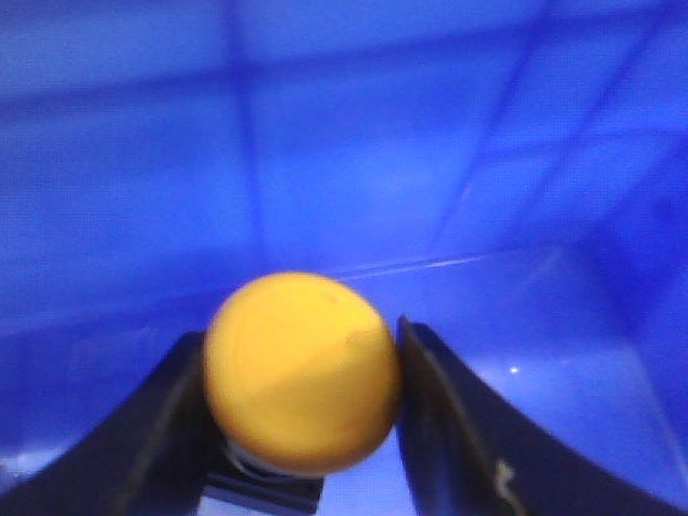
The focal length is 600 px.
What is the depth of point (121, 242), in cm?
18.5
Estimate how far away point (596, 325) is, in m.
0.234
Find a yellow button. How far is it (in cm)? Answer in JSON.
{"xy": [303, 369], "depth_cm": 10.6}
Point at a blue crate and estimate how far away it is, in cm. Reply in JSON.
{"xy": [436, 119], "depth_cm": 16.0}
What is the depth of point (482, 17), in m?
0.132
